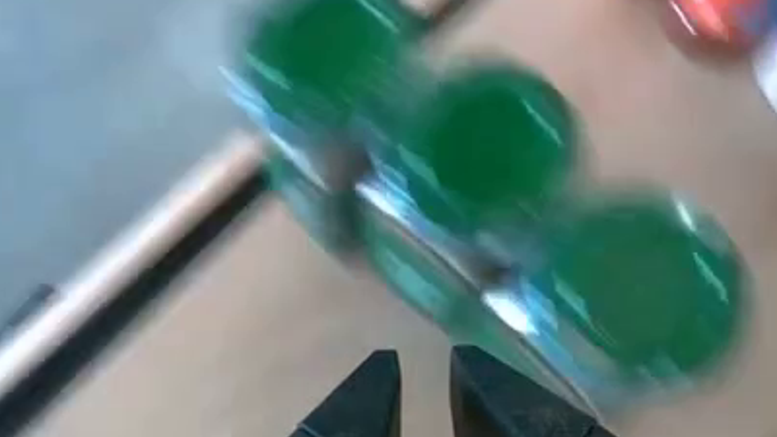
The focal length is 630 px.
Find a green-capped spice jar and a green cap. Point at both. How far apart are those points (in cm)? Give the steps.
Green-capped spice jar: at (319, 72), depth ≈ 14.6 cm
Green cap: at (641, 278), depth ≈ 13.0 cm
Gap in the image plane ≈ 8.3 cm
Depth gap = 14.6 - 13.0 = 1.6 cm
Distance = √(gap in the image plane² + depth gap²) = √(8.3² + 1.6²) = 8.5 cm
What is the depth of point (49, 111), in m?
1.25
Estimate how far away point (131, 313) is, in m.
0.26
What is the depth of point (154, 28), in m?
1.29
